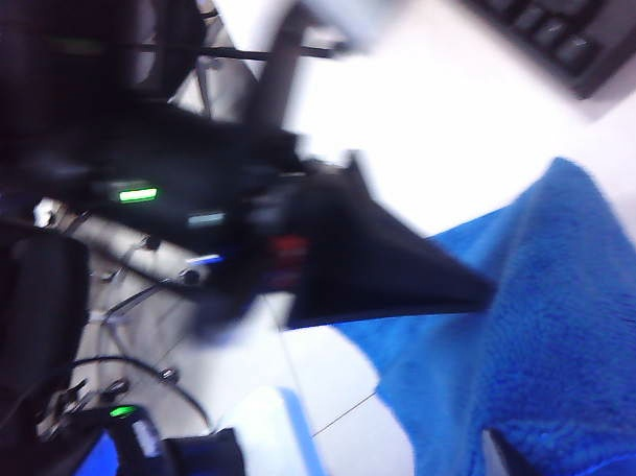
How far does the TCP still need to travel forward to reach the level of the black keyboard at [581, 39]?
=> approximately 22.9 cm
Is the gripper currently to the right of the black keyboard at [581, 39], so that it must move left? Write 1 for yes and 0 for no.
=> 0
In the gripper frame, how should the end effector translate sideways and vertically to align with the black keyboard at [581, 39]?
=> right by 13.9 cm, then up by 4.3 cm
